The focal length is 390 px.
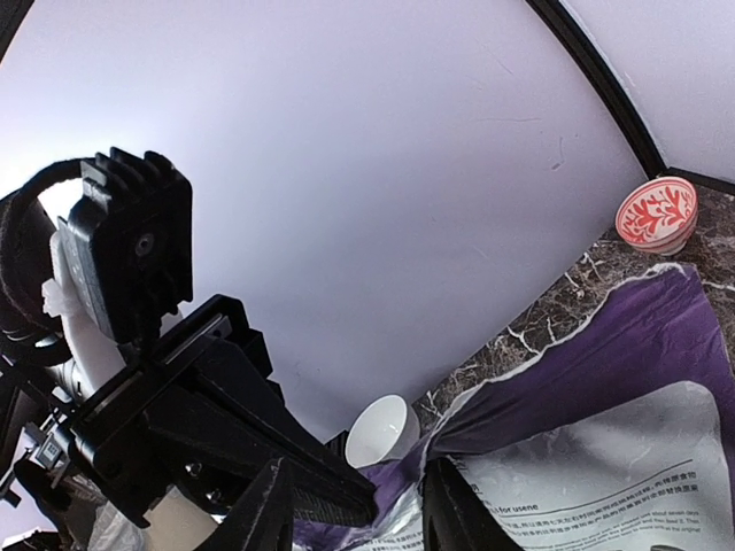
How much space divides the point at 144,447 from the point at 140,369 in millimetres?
31

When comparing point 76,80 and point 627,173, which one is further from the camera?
point 627,173

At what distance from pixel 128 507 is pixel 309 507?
7.7 centimetres

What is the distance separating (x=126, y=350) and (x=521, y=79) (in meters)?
0.56

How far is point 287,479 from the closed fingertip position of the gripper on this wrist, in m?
0.02

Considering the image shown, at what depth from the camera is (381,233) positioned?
553mm

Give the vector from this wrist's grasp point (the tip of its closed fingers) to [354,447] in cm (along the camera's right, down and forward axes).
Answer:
(-0.4, 19.7, 44.5)

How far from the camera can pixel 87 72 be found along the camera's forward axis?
44.2 cm

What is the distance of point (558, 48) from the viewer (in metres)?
0.46

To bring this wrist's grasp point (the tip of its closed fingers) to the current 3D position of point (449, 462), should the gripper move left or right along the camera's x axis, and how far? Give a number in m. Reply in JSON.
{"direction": "right", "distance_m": 0.022}

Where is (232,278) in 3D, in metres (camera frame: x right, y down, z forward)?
(-0.187, 0.003, 0.571)

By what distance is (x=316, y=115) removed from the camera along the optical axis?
1.611 feet

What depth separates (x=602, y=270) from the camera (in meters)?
0.47

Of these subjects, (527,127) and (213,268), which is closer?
(527,127)

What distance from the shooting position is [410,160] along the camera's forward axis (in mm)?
517

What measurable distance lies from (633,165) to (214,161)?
0.65m

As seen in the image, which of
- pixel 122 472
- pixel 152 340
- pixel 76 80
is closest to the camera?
pixel 122 472

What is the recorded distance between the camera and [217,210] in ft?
1.75

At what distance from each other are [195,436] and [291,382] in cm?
55.1

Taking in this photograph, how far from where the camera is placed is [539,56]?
0.47 metres

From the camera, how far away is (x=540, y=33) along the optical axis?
452 millimetres

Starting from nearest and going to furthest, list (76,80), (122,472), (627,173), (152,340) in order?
(122,472)
(152,340)
(76,80)
(627,173)

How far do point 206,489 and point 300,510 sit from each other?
43 mm

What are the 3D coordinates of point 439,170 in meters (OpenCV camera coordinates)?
(0.114, -0.146, 0.523)

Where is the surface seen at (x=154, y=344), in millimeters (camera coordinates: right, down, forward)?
(-81, 27, 142)

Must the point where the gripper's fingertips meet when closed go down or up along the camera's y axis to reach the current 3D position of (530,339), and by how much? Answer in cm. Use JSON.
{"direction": "down", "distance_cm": 3.4}

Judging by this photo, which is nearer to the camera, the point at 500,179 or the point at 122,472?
the point at 122,472
